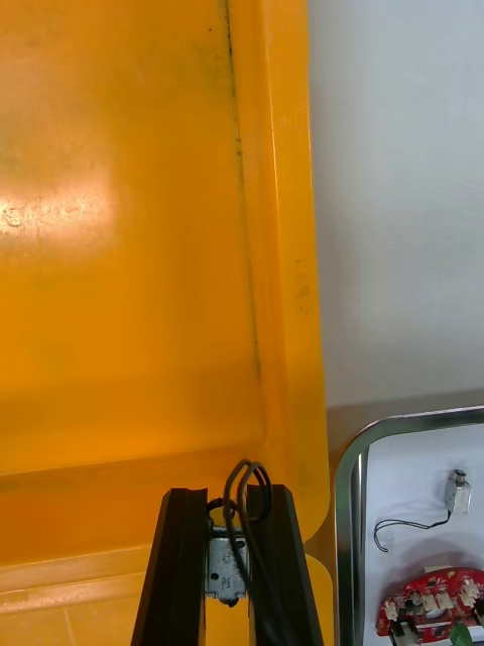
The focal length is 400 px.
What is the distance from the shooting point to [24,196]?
206 mm

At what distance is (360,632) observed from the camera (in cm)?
29.5

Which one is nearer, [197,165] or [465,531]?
[197,165]

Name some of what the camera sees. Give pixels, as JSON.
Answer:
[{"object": "looped black cable", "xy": [247, 482]}]

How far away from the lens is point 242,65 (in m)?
0.190

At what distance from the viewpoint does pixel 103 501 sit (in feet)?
0.725

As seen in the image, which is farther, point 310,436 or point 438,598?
point 438,598

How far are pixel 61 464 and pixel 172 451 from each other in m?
0.070

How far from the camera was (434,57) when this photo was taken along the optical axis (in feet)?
0.676

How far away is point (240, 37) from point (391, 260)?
142 mm

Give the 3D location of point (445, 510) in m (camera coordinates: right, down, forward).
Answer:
(0.150, 0.139, 0.276)

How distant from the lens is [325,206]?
0.221m

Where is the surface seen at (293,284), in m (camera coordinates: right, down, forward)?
(0.025, -0.012, 0.161)

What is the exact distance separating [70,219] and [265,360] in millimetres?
132

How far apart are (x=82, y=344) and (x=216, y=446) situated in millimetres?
103

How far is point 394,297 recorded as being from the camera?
0.237m

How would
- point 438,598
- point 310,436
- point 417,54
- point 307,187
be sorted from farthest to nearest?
point 438,598 > point 417,54 > point 310,436 > point 307,187

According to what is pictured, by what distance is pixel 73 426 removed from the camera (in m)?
0.239
